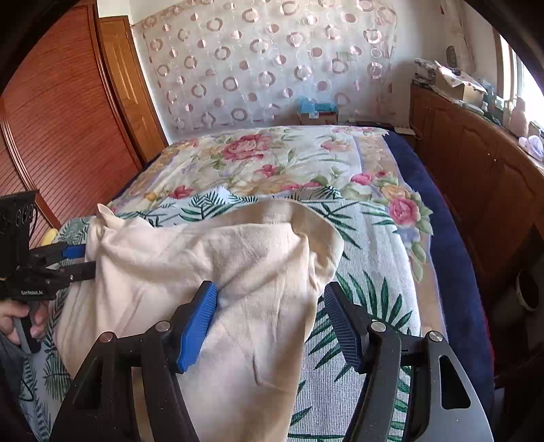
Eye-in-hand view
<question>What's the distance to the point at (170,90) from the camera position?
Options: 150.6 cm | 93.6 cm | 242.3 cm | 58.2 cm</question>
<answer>150.6 cm</answer>
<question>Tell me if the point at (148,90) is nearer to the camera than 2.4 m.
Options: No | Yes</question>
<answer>Yes</answer>
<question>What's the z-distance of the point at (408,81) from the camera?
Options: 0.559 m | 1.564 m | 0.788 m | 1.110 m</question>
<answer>1.110 m</answer>
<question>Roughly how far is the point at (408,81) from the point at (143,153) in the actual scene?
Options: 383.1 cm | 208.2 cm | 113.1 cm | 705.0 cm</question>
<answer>208.2 cm</answer>
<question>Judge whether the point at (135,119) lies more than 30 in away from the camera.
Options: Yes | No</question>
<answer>Yes</answer>
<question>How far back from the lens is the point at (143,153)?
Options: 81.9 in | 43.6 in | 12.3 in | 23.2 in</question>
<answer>43.6 in</answer>
